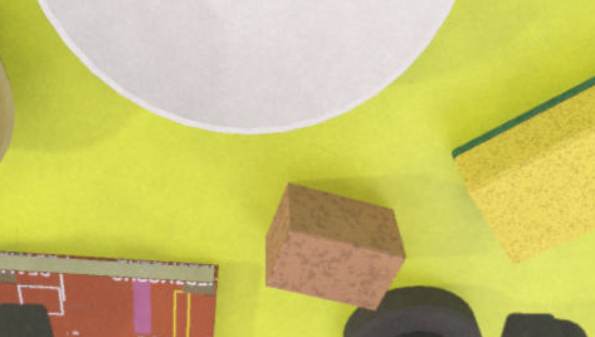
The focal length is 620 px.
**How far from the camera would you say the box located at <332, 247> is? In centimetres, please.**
31.9cm

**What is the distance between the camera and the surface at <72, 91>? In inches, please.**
12.2in

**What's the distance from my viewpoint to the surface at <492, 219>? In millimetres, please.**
320mm

